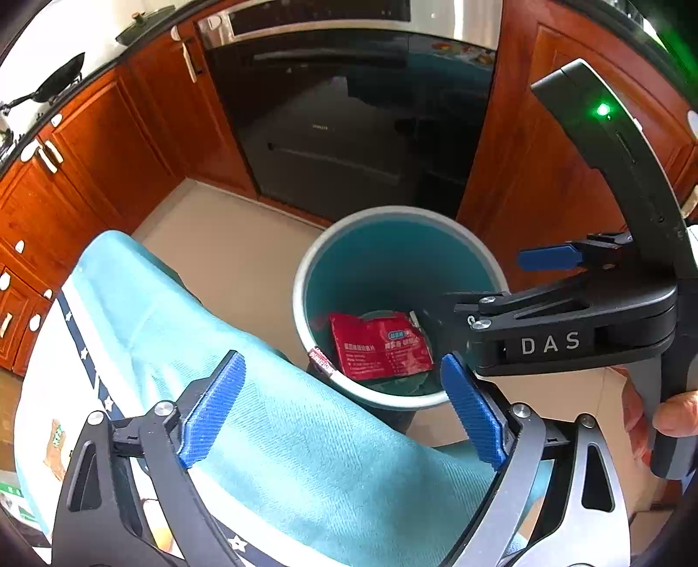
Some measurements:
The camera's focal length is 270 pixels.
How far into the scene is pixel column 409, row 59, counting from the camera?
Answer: I'd say 266 mm.
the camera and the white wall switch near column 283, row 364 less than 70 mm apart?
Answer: No white wall switch in view, so I can't say.
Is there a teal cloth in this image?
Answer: yep
